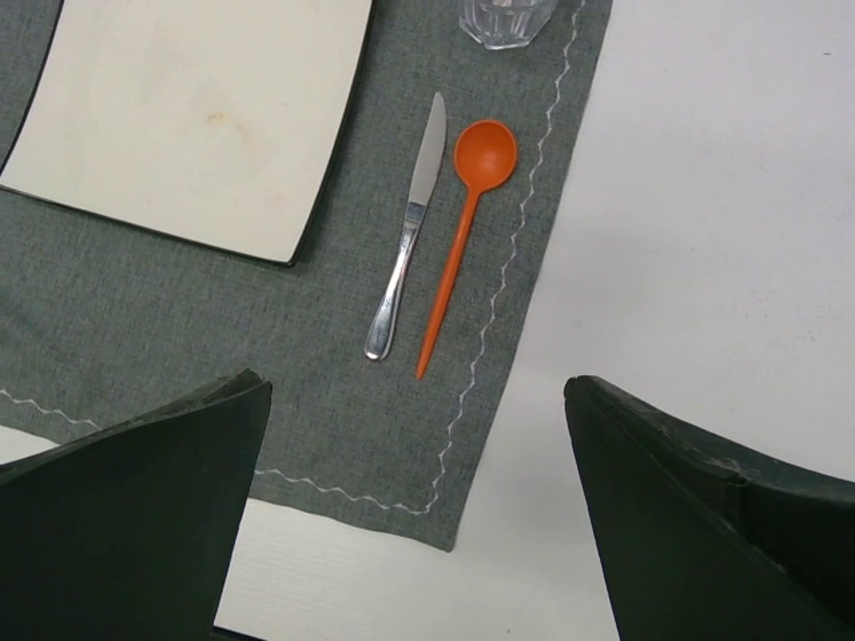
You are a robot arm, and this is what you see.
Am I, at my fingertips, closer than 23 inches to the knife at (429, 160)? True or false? true
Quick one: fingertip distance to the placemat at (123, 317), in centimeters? 29.7
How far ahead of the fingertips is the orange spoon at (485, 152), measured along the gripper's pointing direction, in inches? 8.9
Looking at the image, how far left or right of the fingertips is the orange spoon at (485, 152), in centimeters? right 4.3
